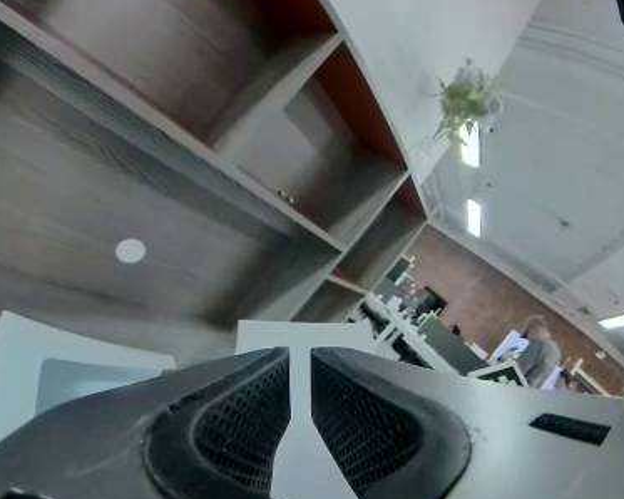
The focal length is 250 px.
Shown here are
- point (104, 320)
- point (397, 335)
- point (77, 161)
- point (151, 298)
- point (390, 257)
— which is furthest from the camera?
point (397, 335)

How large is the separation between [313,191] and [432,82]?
451 millimetres

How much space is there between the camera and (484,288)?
465.8cm

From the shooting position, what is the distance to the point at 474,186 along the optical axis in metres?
3.310

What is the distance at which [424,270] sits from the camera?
5.335 meters

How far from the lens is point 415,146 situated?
57.9cm

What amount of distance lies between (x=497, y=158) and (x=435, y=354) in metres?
2.232

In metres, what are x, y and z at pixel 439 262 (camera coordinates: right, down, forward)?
(2.748, 0.302, 5.220)

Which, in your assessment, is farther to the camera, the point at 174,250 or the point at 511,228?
the point at 511,228

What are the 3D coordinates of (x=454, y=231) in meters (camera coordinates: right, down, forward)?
(2.946, -0.323, 4.897)

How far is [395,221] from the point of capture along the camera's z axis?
2.383 feet

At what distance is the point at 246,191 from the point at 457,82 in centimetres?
54.2

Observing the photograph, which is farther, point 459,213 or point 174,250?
point 459,213

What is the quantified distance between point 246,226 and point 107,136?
29.2cm

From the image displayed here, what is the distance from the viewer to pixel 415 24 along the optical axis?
418mm

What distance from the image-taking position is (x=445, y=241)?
5.243m

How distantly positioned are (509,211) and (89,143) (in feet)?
14.041

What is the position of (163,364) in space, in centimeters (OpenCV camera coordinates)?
(-21.4, 17.3, 32.1)

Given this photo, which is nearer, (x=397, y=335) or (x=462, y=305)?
(x=397, y=335)

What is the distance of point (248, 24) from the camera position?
26.9 cm

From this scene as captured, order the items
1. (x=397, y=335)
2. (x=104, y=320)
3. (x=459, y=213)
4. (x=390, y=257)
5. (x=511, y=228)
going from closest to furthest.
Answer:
(x=104, y=320) → (x=390, y=257) → (x=397, y=335) → (x=511, y=228) → (x=459, y=213)

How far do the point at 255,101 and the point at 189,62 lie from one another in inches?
4.52

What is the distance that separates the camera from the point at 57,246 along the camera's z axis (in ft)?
0.924
